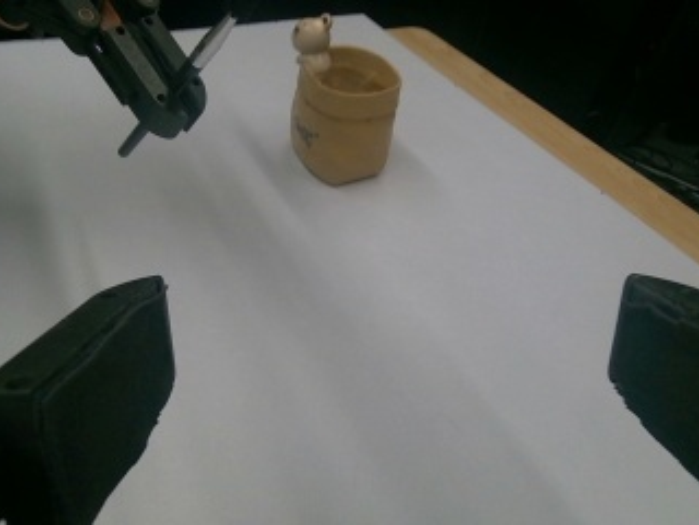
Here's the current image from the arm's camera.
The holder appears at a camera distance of 0.32 m.
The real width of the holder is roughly 0.08 m.
